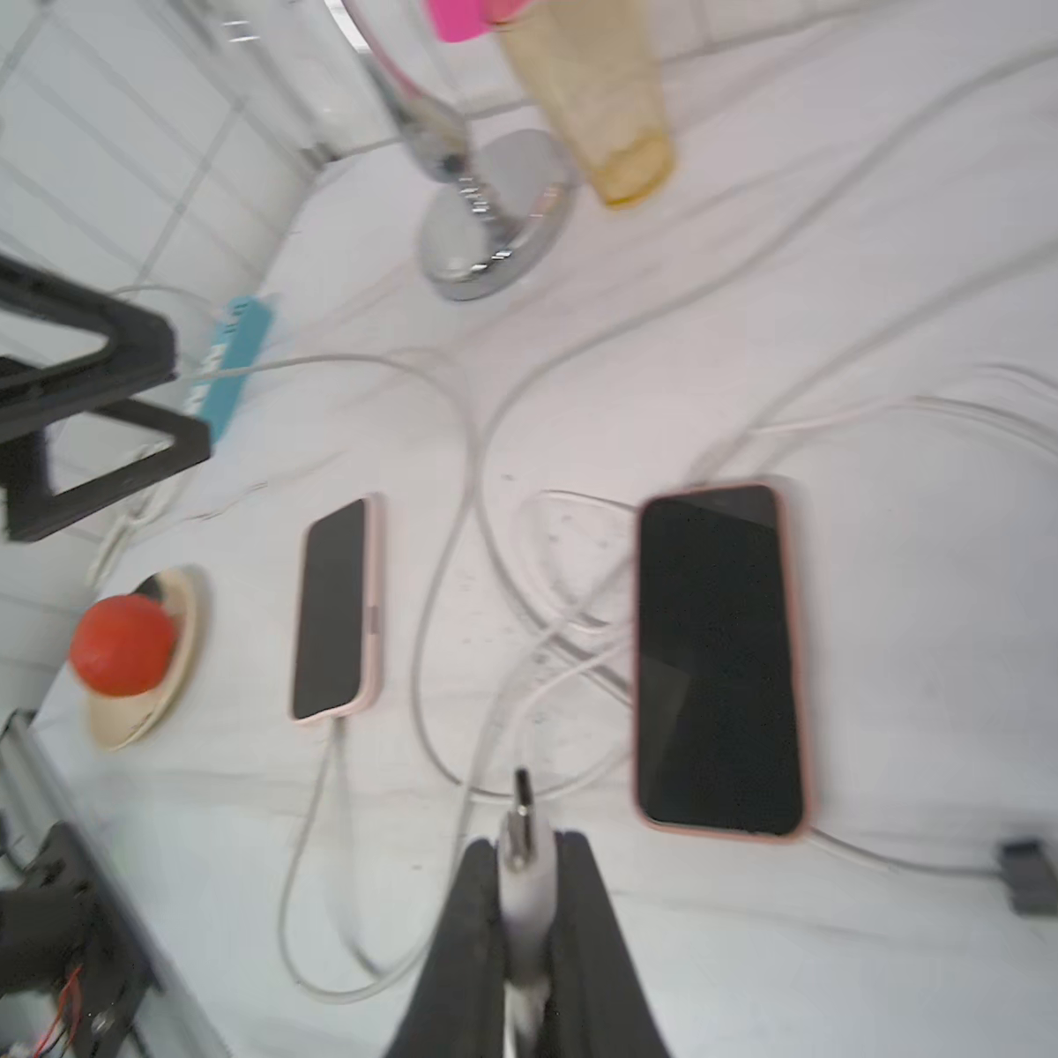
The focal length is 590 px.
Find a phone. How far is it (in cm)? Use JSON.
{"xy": [717, 685], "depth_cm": 26.8}
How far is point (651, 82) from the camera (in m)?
0.378
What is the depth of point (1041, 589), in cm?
23.2
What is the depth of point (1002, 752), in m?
0.220
